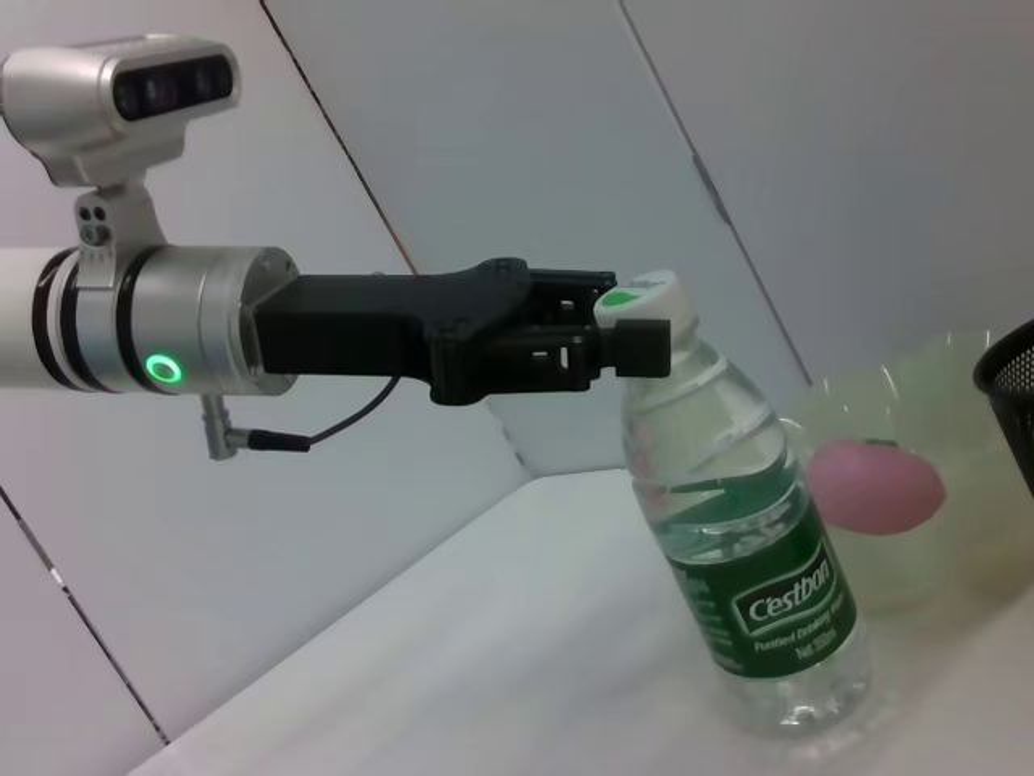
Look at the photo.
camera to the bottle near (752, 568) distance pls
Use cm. 36.0cm.
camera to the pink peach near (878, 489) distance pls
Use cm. 46.1cm.
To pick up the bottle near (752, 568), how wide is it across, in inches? 2.4in.
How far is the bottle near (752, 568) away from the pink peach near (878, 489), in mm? 131mm.
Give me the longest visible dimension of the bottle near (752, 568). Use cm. 18.4cm.
